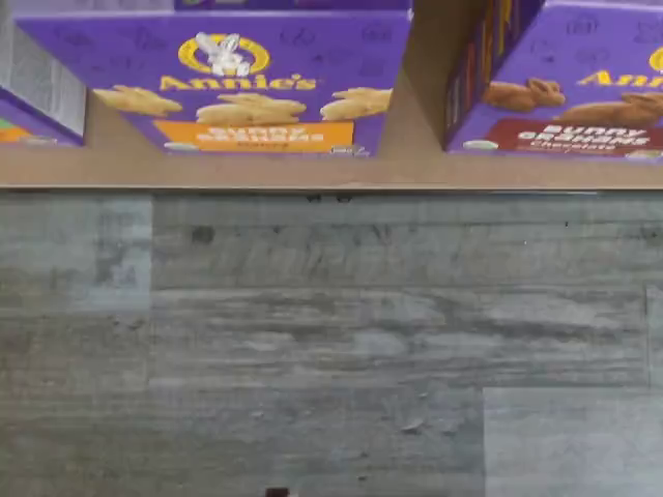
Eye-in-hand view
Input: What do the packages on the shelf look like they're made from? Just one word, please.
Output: Cardboard
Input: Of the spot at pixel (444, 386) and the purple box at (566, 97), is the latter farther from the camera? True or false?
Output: False.
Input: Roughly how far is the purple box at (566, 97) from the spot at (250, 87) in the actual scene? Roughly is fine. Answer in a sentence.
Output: The purple box at (566, 97) and the spot at (250, 87) are 6 inches apart.
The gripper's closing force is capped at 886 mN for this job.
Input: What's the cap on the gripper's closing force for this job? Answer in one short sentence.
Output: The closing force is capped at 886 mN.
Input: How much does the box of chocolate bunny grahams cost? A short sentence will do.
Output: I can't tell the price of that box from this photo.
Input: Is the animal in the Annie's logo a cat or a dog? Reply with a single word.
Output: Rabbit
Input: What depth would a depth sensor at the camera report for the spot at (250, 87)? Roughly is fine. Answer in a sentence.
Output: Looking through the camera, the spot at (250, 87) is about 11 inches away.
